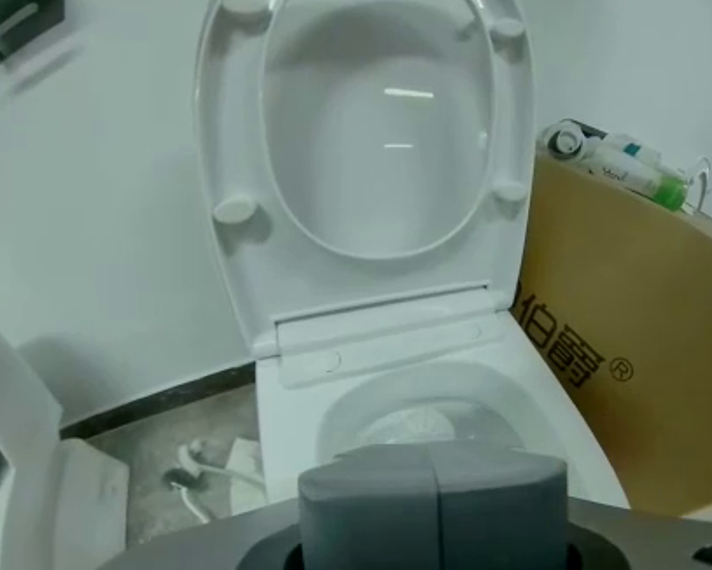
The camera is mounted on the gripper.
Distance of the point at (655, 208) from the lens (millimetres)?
173
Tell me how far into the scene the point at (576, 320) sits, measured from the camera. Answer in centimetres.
28.1
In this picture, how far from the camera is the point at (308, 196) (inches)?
12.1
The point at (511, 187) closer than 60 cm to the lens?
yep
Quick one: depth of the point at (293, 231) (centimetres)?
28.6
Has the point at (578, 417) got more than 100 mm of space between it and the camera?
yep
